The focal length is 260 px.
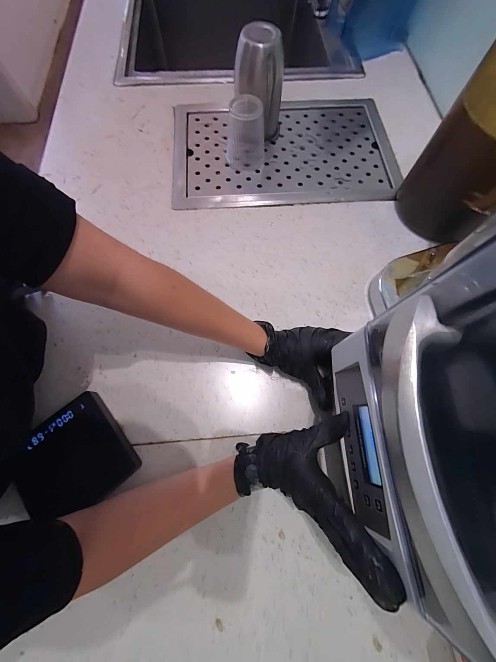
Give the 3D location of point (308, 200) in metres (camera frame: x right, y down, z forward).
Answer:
(0.111, -0.241, 0.479)

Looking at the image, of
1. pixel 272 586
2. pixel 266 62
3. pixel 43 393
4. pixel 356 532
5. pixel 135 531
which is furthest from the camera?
pixel 266 62

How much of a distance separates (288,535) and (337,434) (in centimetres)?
15.5

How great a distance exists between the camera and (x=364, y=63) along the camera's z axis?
61.5 cm

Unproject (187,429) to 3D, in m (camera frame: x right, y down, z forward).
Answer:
(-0.084, 0.135, 0.356)

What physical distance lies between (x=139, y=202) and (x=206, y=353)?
1.042 ft

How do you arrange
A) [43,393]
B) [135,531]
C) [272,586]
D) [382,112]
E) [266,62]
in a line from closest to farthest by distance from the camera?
[135,531]
[272,586]
[43,393]
[266,62]
[382,112]

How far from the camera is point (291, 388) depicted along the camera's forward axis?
14.86 inches

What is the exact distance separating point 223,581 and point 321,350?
11.47 inches

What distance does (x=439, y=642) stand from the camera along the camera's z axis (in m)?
0.286

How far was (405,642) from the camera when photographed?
288 mm

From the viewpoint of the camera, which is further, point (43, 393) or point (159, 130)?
point (159, 130)

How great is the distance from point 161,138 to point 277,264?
1.228 ft

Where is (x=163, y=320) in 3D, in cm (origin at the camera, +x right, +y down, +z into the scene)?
(-9.3, -1.1, 28.1)

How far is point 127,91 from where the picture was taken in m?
0.567

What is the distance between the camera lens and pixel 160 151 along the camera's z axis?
51.4 centimetres

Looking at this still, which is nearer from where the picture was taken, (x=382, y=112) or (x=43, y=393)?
(x=43, y=393)

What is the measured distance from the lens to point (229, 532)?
31.7 centimetres

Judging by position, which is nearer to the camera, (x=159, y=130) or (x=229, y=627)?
(x=229, y=627)

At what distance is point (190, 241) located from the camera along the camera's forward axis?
0.452 metres

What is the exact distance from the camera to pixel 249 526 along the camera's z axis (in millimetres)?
320

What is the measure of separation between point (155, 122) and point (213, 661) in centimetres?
85.1

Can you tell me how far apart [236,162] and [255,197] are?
0.101 metres
